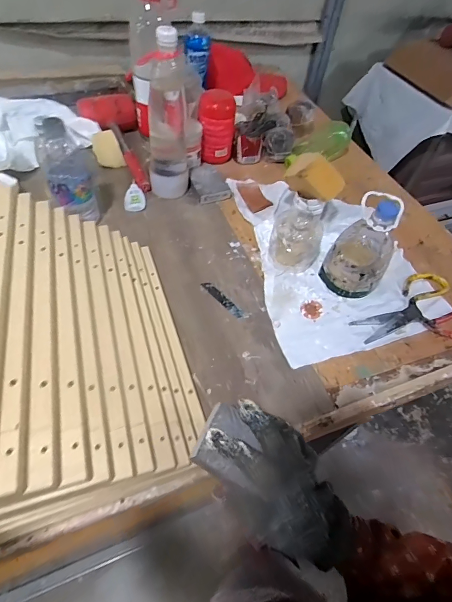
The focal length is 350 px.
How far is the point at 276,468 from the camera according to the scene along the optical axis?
13.57 inches

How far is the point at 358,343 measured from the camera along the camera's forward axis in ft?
1.881

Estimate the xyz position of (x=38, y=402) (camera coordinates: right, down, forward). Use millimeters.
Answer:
(-179, 97, 336)

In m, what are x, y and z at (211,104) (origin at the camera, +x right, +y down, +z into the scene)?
(-0.031, -0.421, 0.755)

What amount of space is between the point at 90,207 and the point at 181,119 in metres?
0.230

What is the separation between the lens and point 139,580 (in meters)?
1.032

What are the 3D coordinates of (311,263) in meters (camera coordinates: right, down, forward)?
(0.161, -0.071, 0.663)

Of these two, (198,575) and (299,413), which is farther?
(198,575)

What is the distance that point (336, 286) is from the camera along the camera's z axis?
24.68 inches

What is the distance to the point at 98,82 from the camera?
0.922 m

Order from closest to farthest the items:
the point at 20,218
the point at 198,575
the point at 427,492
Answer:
the point at 20,218 → the point at 198,575 → the point at 427,492

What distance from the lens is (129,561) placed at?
1050mm

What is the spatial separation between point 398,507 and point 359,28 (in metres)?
1.812

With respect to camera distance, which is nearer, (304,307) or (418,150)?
(304,307)

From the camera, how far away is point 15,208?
459 mm

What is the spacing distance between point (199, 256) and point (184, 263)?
0.033 metres

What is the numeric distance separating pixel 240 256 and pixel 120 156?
376mm

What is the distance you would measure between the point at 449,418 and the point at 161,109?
4.887 feet

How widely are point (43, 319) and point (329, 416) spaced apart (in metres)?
0.395

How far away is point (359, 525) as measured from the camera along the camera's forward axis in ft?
1.143

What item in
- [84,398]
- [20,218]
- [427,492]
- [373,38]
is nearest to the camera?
[84,398]

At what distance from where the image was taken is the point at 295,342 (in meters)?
0.561

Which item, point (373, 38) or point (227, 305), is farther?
point (373, 38)
